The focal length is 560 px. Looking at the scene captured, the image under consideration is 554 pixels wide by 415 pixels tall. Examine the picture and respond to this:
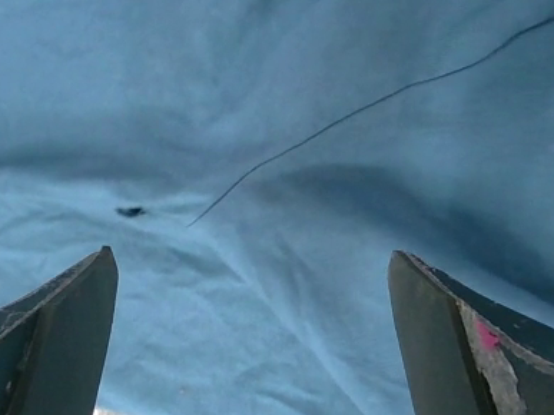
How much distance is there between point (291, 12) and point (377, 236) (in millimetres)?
79

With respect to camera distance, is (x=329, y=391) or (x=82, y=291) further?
(x=329, y=391)

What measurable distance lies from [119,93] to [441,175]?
0.122m

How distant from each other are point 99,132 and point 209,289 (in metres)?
0.079

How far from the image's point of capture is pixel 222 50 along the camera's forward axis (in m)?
0.192

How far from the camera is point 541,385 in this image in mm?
73

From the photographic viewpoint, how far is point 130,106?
0.693 feet

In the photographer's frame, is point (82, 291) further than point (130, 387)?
No

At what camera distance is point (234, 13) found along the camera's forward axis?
0.184 metres

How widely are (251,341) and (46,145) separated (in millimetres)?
119

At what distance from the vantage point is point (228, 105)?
201mm

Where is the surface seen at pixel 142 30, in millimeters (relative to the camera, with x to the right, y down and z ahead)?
(-48, -63, 197)

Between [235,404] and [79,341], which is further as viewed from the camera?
[235,404]

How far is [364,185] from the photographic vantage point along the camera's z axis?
19.3 cm

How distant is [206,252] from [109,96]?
73 millimetres

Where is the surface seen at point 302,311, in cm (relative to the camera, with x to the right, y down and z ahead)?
(0.9, 3.6, 19.9)

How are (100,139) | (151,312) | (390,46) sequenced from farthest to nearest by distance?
(151,312), (100,139), (390,46)

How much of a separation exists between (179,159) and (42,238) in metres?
0.084

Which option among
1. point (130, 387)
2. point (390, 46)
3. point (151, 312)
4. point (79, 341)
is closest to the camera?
point (79, 341)

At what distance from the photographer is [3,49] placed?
0.217 m

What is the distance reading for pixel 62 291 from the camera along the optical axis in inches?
4.42

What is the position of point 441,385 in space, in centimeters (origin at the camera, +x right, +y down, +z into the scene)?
(3.2, 3.5, 11.1)

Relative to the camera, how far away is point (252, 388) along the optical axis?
0.250 metres
